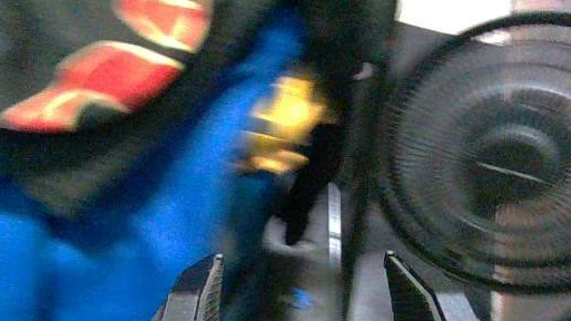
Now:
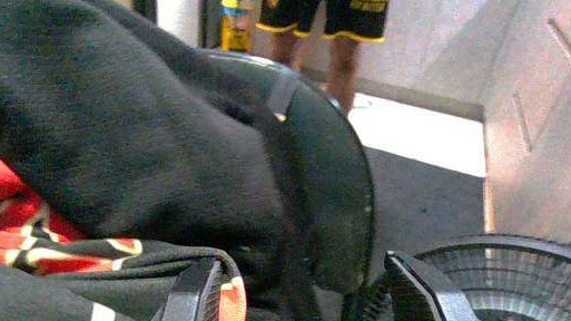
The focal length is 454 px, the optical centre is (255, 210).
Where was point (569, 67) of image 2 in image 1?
out of view
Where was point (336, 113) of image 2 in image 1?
out of view
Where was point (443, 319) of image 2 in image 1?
on the gripper
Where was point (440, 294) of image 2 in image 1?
on the gripper
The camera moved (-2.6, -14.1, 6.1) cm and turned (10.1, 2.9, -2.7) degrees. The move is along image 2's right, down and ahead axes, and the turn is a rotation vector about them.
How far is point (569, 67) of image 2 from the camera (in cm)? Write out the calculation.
Match in image 1: out of view, so can't triangulate
Estimated depth ≈ 102.9 cm
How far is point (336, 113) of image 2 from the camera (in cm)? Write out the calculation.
Match in image 1: out of view, so can't triangulate
Estimated depth ≈ 38.4 cm
